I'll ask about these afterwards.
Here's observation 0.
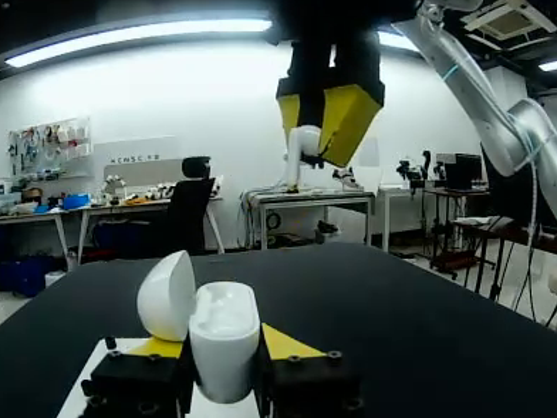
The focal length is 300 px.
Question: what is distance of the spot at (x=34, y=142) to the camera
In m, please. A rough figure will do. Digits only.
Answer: 2.5

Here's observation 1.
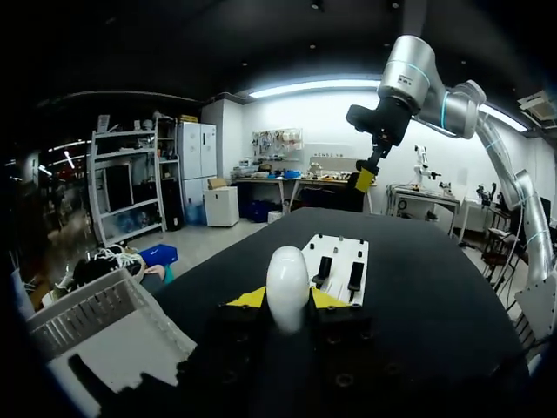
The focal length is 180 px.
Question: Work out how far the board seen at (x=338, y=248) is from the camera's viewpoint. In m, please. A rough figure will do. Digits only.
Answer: 0.5

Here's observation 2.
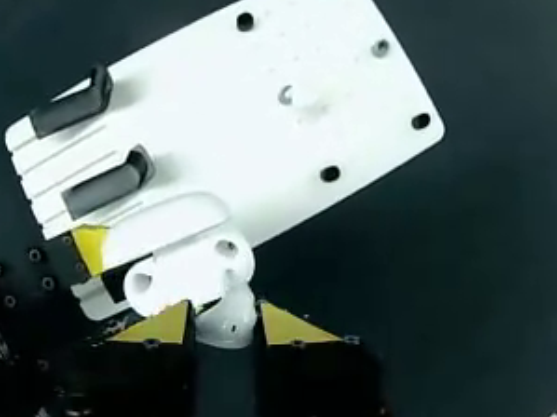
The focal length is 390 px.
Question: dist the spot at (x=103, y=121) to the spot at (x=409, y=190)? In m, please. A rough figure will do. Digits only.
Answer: 0.2

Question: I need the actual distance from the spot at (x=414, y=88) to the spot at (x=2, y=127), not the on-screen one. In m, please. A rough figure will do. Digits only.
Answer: 0.3

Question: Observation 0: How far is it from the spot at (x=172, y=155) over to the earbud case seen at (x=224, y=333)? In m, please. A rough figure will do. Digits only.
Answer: 3.0

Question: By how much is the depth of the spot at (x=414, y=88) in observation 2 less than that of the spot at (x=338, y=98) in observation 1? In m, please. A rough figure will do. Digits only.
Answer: 2.5

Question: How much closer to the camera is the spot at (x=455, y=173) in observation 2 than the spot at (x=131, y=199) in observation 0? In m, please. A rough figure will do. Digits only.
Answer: 2.1

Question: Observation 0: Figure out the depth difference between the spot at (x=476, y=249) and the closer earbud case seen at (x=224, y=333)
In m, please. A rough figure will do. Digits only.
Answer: 2.5

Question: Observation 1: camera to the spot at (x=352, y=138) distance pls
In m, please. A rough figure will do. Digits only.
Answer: 2.9

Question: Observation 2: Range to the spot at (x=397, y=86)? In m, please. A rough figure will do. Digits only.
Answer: 0.3

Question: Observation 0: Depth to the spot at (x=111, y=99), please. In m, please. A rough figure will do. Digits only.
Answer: 2.7

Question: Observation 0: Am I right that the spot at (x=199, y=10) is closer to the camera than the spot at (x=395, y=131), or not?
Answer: Yes

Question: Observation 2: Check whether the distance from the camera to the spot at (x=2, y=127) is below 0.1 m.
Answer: No

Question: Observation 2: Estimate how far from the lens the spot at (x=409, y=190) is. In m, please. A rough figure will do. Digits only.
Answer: 0.3

